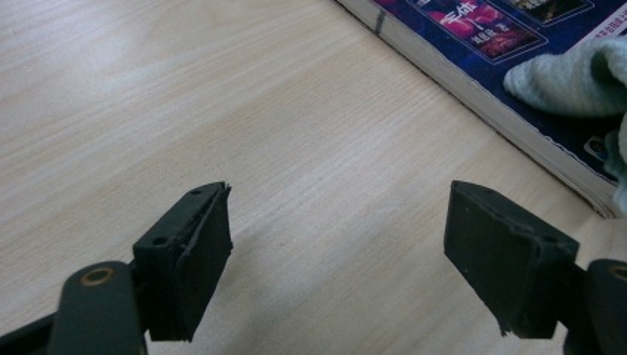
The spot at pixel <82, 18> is 0cm above the work surface.
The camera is 12cm above the work surface.
